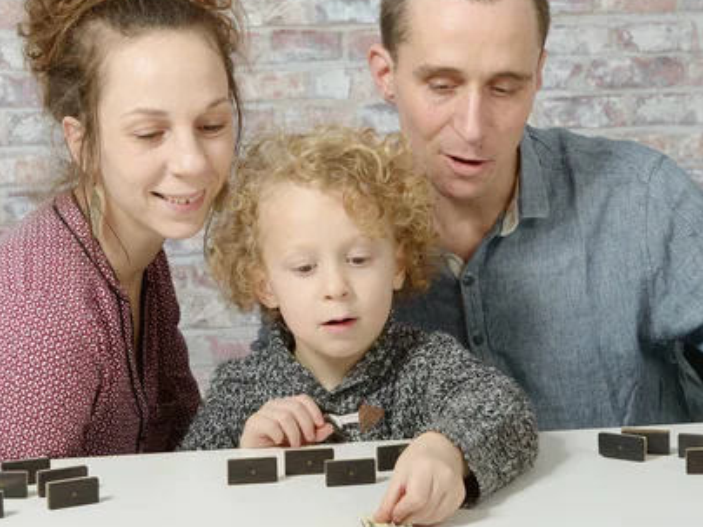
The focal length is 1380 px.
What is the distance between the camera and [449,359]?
6.18ft

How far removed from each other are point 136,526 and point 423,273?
2.33 feet

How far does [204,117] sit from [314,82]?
1714 millimetres

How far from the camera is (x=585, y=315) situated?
227 centimetres

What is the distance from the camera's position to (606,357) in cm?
228

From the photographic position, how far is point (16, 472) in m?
1.58

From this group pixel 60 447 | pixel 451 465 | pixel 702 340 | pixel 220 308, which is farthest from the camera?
pixel 220 308

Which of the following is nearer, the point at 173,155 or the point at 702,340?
the point at 173,155

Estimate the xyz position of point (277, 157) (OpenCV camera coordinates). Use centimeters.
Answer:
(-11, -15, 196)

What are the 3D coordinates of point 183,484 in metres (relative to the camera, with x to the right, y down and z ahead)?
(-0.20, 0.26, 1.61)

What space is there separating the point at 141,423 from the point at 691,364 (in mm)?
937

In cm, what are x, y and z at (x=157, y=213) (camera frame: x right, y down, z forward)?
(-27, -7, 194)

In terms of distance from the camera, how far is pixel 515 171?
2.31 m

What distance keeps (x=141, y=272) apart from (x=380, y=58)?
0.57 m

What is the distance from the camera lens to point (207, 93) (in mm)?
1903

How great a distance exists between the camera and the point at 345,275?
187cm

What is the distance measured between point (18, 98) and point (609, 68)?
156 cm

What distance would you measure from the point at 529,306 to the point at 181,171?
688mm

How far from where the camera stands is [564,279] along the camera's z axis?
2.27 metres

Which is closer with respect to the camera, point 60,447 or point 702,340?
point 60,447

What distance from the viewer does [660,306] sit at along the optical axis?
2257mm

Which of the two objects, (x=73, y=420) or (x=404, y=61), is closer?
(x=73, y=420)

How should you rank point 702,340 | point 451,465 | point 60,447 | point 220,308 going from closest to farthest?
point 451,465 < point 60,447 < point 702,340 < point 220,308
